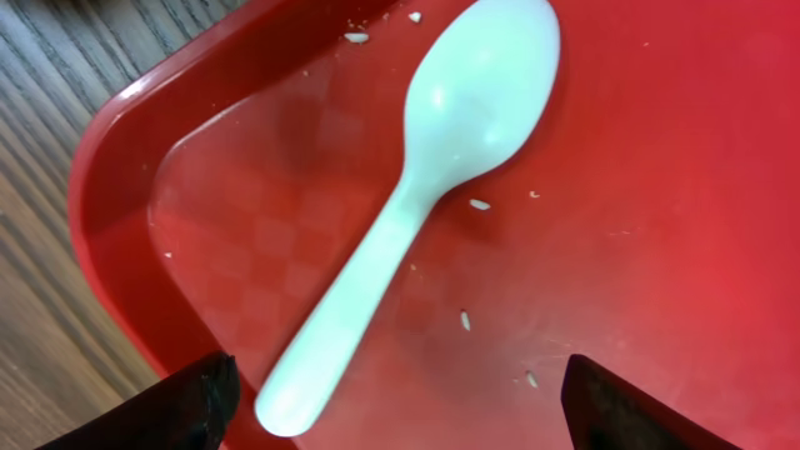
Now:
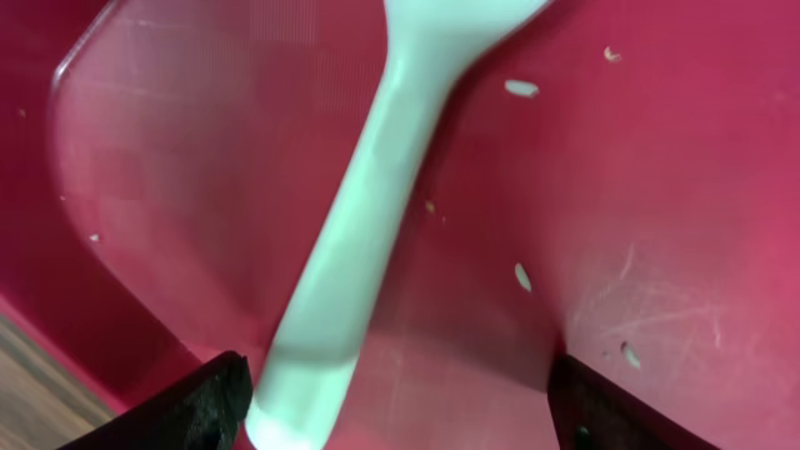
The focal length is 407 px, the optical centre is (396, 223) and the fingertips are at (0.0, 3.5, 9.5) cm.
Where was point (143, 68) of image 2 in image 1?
[233, 151]
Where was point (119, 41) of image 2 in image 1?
[222, 133]
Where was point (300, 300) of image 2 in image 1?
[315, 320]
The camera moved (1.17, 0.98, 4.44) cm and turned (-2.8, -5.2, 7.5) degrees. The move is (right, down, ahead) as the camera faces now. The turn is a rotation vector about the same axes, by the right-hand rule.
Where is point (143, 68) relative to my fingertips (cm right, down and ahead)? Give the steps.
Same point in image 1: (233, 151)
Lens distortion: small
Without the rotation = (233, 151) rotated by (2.8, 5.2, -7.5) degrees = (264, 152)
Shift in x = 264 - 143 = 121 px
Pixels from centre = 264 - 396 = -132 px
Depth = (focal length * move right - pixels from centre * move ahead) / shift = (407 * 1.17 - (-132) * 4.44) / 121 = (476.19 - (-586.08)) / 121 = 1062.27 / 121 = 8.8 cm
Right of the camera = (x - centre x) * depth / focal length = (143 - 396) * 8.8 / 407 = -5.5 cm
Down from the camera = (y - centre y) * depth / focal length = (68 - 223) * 8.8 / 407 = -3.4 cm
Offset = (right, down, depth) - fingertips = (-5.5, -3.4, 8.8) - (0.0, 3.5, 9.5) = (-5.5, -6.9, -0.7) cm
Between the fingers? no
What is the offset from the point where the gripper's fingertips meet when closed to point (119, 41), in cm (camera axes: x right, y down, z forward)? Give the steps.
Same point in image 1: (222, 133)
Lens distortion: small
Without the rotation = (222, 133) rotated by (2.8, 5.2, -7.5) degrees = (251, 136)
Shift in x = 251 - 119 = 132 px
Pixels from centre = 251 - 396 = -145 px
Depth = (focal length * move right - pixels from centre * move ahead) / shift = (407 * 1.17 - (-145) * 4.44) / 132 = (476.19 - (-643.8)) / 132 = 1119.99 / 132 = 8.5 cm
Right of the camera = (x - centre x) * depth / focal length = (119 - 396) * 8.5 / 407 = -5.8 cm
Down from the camera = (y - centre y) * depth / focal length = (41 - 223) * 8.5 / 407 = -3.8 cm
Offset = (right, down, depth) - fingertips = (-5.8, -3.8, 8.5) - (0.0, 3.5, 9.5) = (-5.8, -7.3, -1.0) cm
Between the fingers? no
